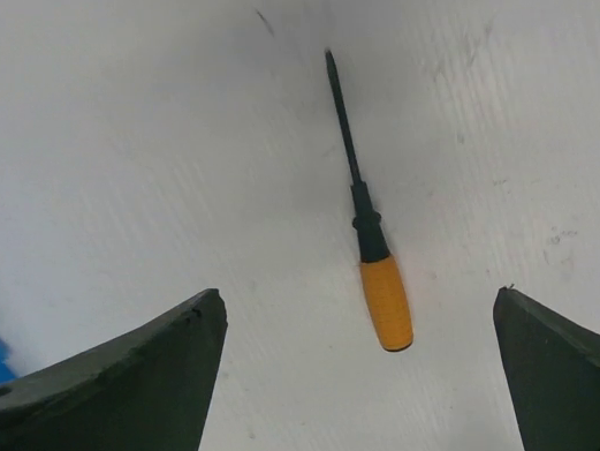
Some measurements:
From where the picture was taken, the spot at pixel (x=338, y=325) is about 11.7 in away.
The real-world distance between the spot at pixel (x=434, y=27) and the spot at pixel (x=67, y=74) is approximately 7.4 in.
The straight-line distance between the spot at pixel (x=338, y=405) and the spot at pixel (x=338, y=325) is 2.3 in.
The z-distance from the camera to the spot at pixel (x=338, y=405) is 12.4 in.
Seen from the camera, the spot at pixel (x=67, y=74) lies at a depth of 10.8 in.
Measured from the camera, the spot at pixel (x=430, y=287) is 11.1 in away.
